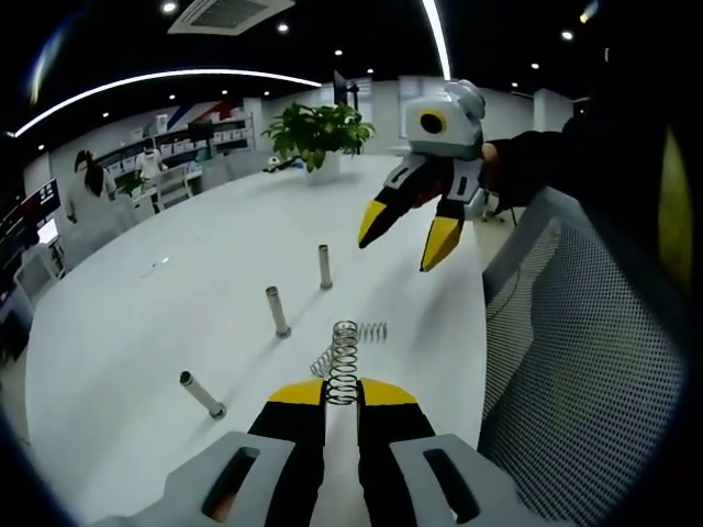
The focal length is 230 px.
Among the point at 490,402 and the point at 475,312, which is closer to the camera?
the point at 490,402

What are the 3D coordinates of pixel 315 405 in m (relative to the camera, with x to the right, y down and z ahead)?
(-0.012, 0.050, 0.077)

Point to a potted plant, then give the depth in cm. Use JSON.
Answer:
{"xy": [320, 132], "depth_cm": 69.3}

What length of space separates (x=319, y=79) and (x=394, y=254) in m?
6.513

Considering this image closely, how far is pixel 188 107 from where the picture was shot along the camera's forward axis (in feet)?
11.417

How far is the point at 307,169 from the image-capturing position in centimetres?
76.6

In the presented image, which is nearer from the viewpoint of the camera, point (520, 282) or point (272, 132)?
point (520, 282)

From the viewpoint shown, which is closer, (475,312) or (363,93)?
(475,312)

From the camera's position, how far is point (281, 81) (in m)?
4.463

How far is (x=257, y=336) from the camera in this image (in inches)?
9.13

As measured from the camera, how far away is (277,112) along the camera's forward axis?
540.7cm

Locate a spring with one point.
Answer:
(343, 354)

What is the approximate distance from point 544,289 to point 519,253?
8.8cm

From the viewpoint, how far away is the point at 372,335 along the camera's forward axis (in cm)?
23.2

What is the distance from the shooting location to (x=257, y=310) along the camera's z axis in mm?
268

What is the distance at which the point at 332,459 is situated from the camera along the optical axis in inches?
5.03

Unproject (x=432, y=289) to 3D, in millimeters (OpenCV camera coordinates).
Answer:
(111, 22, 289)

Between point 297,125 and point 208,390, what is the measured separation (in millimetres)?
812

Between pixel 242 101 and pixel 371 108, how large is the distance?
358.1 cm
